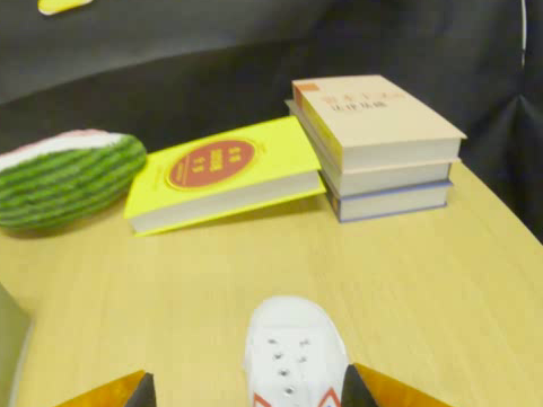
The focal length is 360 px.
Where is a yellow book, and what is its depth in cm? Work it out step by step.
Pixel: (243, 169)
Endpoints: (128, 197), (314, 152)
Span in the image = sqrt((314 - 128)^2 + (197 - 152)^2) = 191 px
True span: about 26.2 cm
Distance from the camera = focal length * true span / span in the image = 360 * 26.2 / 191 = 49.4 cm
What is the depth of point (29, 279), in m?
0.412
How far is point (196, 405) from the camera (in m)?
0.277
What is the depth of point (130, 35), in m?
0.567
